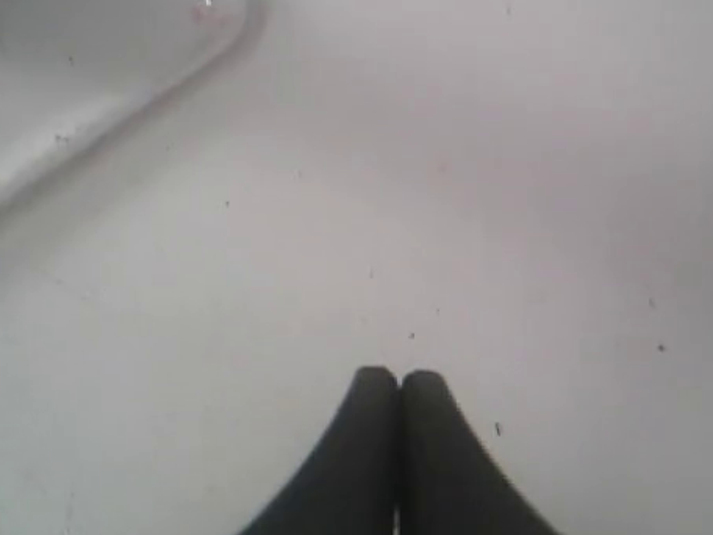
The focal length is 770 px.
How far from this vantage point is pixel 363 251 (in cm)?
29.4

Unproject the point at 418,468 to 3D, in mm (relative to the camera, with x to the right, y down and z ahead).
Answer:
(7, 23, 91)

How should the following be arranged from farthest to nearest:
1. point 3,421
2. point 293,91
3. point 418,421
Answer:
point 293,91
point 3,421
point 418,421

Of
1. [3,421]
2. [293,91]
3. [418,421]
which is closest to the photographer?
[418,421]

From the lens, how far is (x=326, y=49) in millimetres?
307

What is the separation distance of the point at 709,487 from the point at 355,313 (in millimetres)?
155

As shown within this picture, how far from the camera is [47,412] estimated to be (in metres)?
0.267

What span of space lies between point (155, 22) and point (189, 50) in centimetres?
1.7

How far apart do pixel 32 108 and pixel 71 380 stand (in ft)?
0.320

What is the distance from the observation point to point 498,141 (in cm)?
31.2

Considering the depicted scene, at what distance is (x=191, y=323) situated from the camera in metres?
0.279

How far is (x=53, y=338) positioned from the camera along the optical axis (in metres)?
0.271

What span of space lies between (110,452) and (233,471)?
4.1cm

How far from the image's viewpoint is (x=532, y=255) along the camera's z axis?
0.305m

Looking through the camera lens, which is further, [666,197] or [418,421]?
[666,197]

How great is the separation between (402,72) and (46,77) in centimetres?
13.4

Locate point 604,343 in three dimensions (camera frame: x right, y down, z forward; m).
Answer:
(0.099, 0.030, 0.304)

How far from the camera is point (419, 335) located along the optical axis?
0.292 m

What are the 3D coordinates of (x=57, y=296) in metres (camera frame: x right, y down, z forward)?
(-0.102, 0.010, 0.274)

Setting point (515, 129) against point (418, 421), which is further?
point (515, 129)

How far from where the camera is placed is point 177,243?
283 millimetres

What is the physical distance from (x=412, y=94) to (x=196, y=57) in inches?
3.35

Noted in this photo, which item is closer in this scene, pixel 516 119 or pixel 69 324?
pixel 69 324
